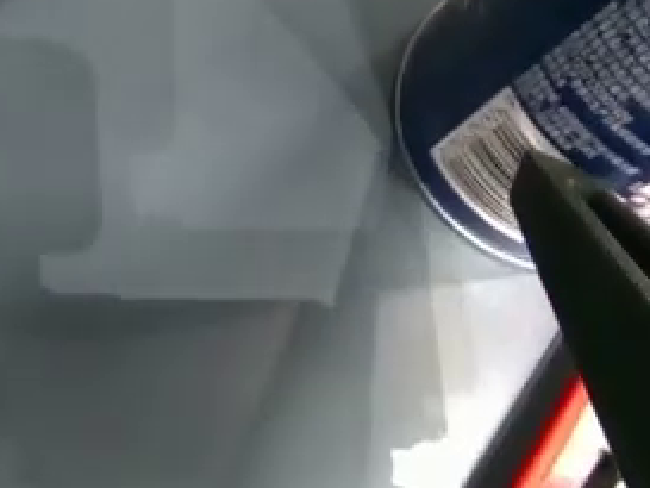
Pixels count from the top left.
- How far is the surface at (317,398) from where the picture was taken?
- About 15.9 centimetres.
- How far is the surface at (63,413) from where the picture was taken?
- About 14.8 centimetres.
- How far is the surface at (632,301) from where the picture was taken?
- About 10.6 centimetres.
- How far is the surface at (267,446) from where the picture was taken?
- About 15.5 centimetres.
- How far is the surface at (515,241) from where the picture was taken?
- About 16.6 centimetres.
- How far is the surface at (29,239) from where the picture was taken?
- About 15.3 centimetres.
